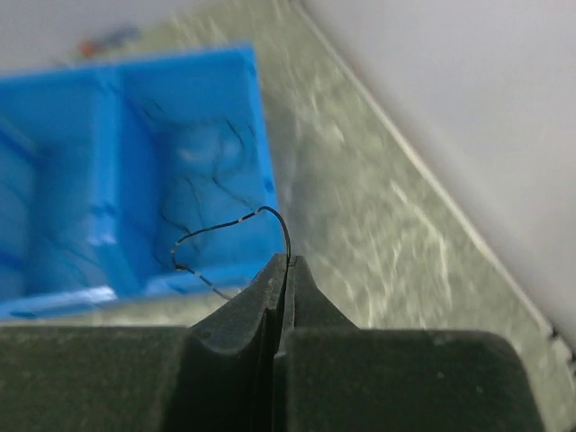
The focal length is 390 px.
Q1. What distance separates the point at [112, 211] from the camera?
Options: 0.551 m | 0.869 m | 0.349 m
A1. 0.349 m

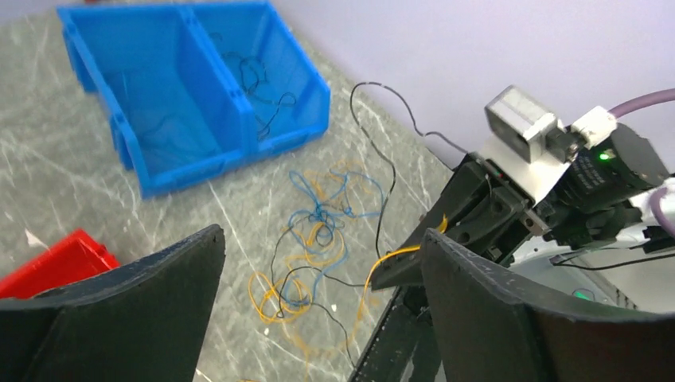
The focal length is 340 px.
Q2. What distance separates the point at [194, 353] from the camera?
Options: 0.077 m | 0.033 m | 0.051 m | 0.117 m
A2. 0.117 m

